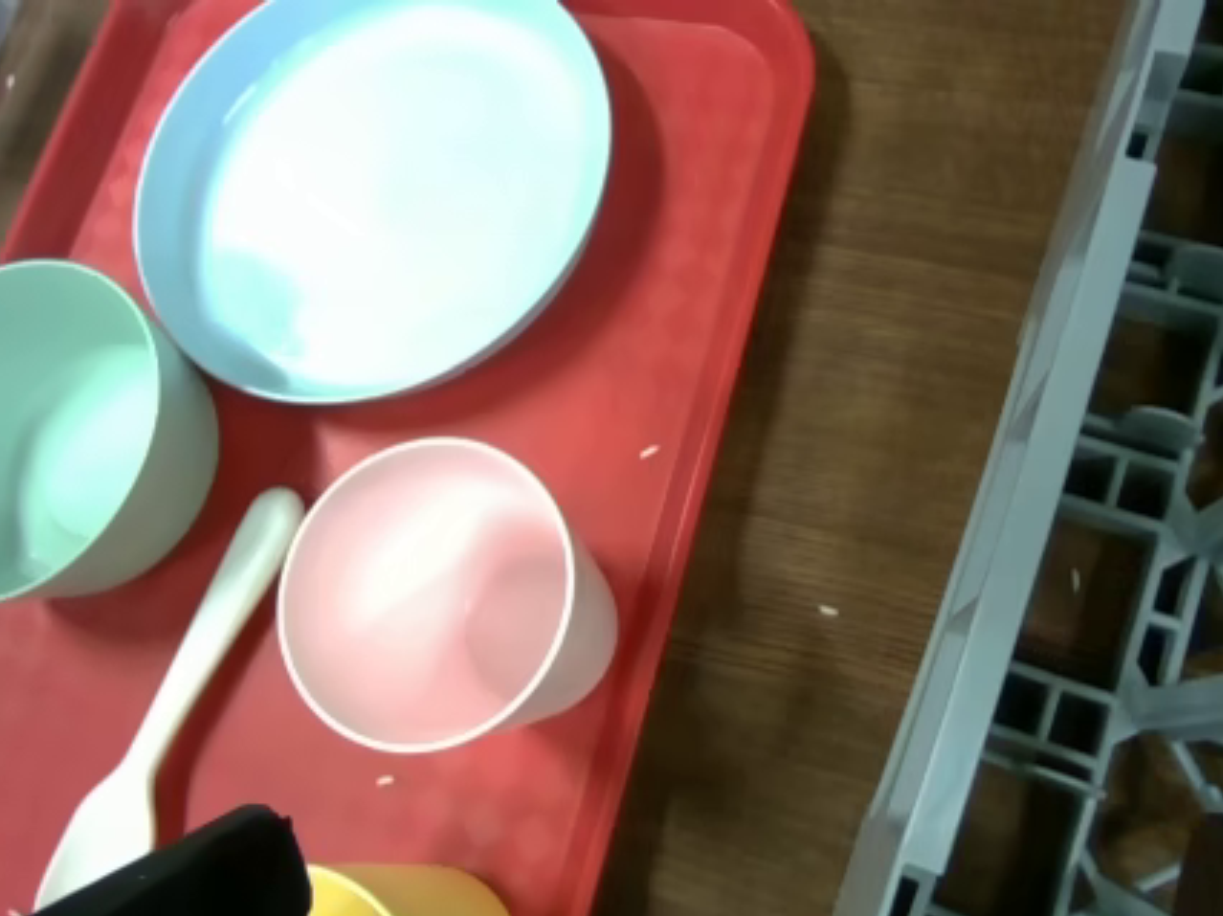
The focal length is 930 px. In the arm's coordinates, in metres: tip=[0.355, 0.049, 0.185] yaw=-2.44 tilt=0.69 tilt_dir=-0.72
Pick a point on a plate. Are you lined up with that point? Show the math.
Plate: pixel (368, 199)
Going straight down, the gripper lands at: (810, 791)
Error right in the image ≈ -0.166 m
Error up in the image ≈ 0.215 m
Image right, in the arm's axes = (cos(yaw), sin(yaw)) = (cos(-2.44), sin(-2.44)) = (-0.764, -0.645)
Image up, in the arm's axes = (-sin(yaw), cos(yaw)) = (0.645, -0.764)
Move = error right × image right + error up × image up = -0.166 × (-0.764, -0.645) + 0.215 × (0.645, -0.764) = (0.265, -0.057) m
New position = tip + move = (0.355, 0.049) + (0.265, -0.057) = (0.620, -0.008) m
Distance to move = √(0.265² + (-0.057)²) = 0.271 m
Lined up (within 0.02 m)? 0.271 ≥ 0.02, so no
